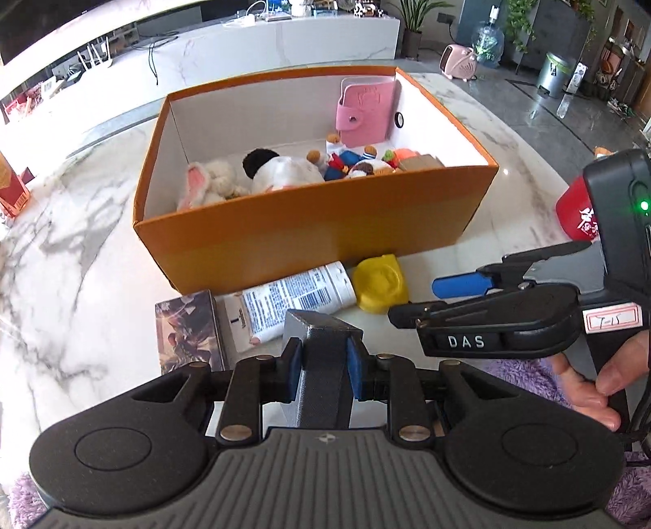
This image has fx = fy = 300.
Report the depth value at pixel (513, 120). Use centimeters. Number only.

132.2

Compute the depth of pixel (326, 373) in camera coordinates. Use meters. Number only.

0.130

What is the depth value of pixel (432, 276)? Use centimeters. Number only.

29.6

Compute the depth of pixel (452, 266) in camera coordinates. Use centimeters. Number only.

30.3

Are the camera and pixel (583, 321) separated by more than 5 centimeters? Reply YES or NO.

YES

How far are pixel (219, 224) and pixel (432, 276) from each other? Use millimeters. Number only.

210

